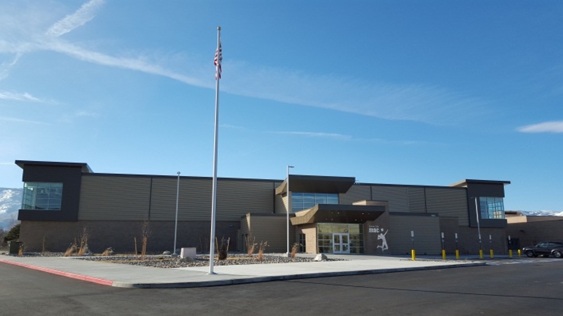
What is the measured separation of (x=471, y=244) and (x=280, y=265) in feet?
133

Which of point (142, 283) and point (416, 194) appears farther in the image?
point (416, 194)

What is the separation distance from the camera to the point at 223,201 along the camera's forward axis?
51250 millimetres

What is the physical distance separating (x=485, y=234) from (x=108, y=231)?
46454mm

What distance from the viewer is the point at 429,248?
4562 centimetres

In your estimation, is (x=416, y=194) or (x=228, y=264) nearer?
(x=228, y=264)

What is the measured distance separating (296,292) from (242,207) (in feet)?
128

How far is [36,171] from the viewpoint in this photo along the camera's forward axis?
4791 cm

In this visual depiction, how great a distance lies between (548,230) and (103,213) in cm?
5698

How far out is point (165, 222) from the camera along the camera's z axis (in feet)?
163

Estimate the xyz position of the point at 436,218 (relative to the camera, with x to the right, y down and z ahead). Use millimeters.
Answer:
(16494, 6436, 46781)

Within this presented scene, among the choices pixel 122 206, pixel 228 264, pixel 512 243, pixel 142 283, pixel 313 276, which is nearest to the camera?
pixel 142 283

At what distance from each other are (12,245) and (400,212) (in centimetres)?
3737

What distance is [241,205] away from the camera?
171 ft

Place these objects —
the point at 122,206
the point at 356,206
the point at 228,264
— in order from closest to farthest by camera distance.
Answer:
1. the point at 228,264
2. the point at 356,206
3. the point at 122,206

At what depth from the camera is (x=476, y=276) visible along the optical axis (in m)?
18.4

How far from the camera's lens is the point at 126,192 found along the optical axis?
162ft

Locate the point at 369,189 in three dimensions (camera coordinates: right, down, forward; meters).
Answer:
(10.82, 3.86, 54.38)

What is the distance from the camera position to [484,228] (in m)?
57.7

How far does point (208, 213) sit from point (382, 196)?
21.5 metres

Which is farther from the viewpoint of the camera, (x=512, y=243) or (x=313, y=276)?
(x=512, y=243)

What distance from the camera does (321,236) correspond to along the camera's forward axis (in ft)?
141

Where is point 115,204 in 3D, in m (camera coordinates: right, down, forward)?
(-18.47, 5.16, 48.84)
